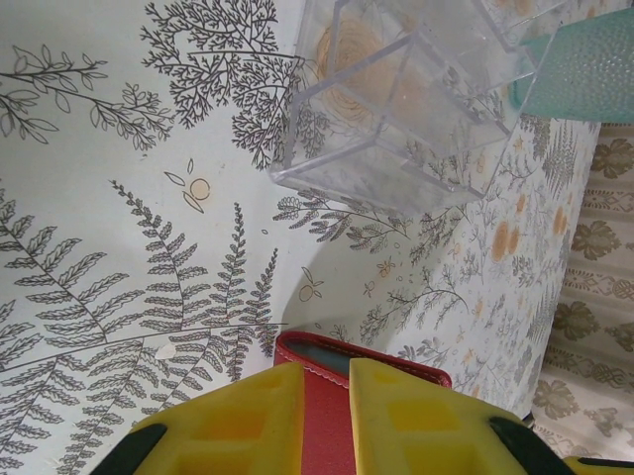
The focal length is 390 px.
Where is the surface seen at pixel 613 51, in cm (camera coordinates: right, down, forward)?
(18.8, -12.0, 24.5)

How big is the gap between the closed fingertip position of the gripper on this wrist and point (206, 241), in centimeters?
7.0

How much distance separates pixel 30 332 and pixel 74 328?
0.035ft

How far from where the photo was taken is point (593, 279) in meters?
0.64

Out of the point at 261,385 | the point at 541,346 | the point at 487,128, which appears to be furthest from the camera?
the point at 541,346

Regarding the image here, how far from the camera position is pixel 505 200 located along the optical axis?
14.03 inches

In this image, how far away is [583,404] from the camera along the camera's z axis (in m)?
0.63

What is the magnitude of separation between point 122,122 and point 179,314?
2.59 inches

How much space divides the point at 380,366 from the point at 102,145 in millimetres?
95

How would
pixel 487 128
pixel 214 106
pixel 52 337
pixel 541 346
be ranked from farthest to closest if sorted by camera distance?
pixel 541 346 → pixel 487 128 → pixel 214 106 → pixel 52 337

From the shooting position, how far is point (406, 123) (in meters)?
0.21

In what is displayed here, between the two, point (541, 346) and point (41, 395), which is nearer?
point (41, 395)

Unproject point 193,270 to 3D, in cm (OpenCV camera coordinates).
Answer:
(-4.5, 1.2, 13.7)

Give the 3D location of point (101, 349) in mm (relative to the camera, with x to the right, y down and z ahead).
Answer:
(-68, 35, 118)

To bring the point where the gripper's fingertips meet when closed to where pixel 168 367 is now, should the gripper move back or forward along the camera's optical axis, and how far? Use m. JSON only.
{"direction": "forward", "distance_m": 0.043}

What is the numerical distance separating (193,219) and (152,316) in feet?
0.12

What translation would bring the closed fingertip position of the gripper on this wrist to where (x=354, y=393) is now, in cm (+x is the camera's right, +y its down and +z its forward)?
(0.5, -0.3, -1.6)

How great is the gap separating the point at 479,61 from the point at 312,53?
16.1cm

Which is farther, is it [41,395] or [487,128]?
[487,128]

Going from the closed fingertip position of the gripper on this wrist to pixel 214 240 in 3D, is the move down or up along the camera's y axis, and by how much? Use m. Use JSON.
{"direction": "up", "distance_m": 0.033}

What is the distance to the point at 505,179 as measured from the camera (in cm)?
34.6

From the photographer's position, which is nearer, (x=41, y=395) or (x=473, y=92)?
(x=41, y=395)

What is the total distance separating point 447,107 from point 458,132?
23 millimetres

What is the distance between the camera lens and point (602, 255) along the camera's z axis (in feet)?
2.08

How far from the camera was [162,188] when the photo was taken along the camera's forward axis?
0.403 feet

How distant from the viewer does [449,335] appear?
0.32 meters

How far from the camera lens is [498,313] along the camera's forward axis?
407mm
